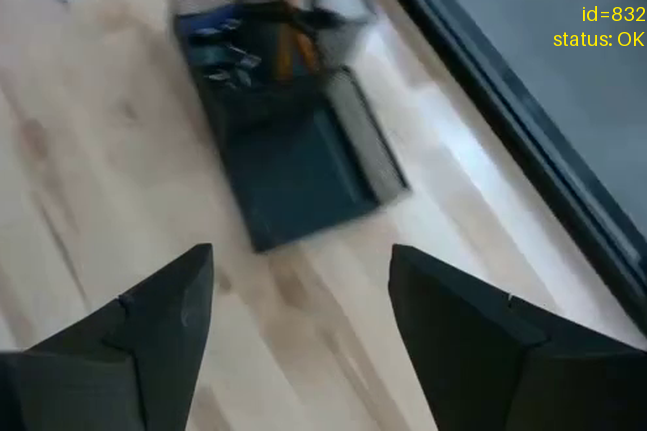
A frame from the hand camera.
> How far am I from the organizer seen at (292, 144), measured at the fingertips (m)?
0.231
